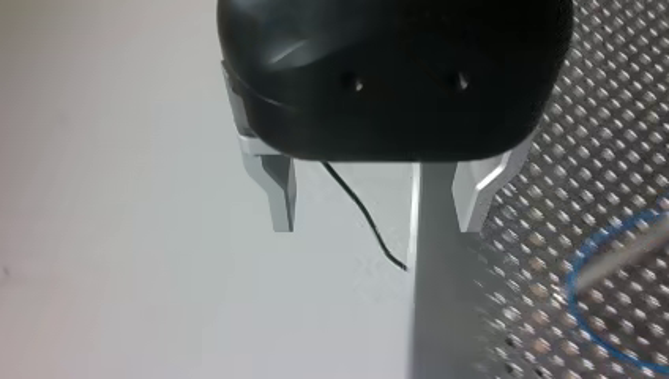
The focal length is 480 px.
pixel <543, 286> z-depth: 367mm
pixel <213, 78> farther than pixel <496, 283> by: 97mm
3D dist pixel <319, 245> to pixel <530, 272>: 167mm
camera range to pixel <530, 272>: 371mm
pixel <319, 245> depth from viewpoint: 397mm
